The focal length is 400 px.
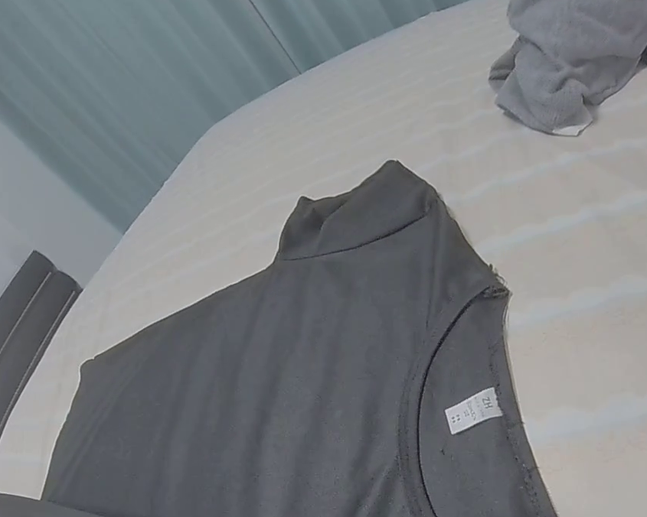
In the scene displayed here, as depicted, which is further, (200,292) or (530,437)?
(200,292)

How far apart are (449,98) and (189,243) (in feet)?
1.543

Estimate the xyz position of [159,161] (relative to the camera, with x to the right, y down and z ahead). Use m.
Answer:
(-0.890, -0.545, 2.162)

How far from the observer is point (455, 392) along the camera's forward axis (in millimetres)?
216

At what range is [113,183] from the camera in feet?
7.730

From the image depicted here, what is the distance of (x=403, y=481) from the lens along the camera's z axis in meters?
0.191

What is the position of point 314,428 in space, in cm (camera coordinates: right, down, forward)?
(-0.8, 11.5, 25.6)

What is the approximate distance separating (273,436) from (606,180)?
0.329 meters

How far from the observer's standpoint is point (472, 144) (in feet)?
1.349

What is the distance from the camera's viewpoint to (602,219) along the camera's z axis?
0.820 feet

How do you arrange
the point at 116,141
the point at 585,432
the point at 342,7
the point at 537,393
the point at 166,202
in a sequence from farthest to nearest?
the point at 116,141 → the point at 342,7 → the point at 166,202 → the point at 537,393 → the point at 585,432

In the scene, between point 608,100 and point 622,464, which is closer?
point 622,464

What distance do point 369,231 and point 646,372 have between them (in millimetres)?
264

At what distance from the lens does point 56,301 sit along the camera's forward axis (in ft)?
6.885

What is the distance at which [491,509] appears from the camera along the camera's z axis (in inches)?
6.08

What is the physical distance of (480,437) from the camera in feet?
0.612

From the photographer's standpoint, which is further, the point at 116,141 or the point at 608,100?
the point at 116,141

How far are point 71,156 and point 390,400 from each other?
262.7 cm

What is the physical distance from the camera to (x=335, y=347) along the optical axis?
301mm

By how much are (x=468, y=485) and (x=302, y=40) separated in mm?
1688

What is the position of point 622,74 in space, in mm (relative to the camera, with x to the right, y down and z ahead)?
(315, -224, 360)

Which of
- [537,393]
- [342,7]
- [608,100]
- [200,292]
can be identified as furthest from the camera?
[342,7]

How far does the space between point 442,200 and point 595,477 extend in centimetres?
27.4
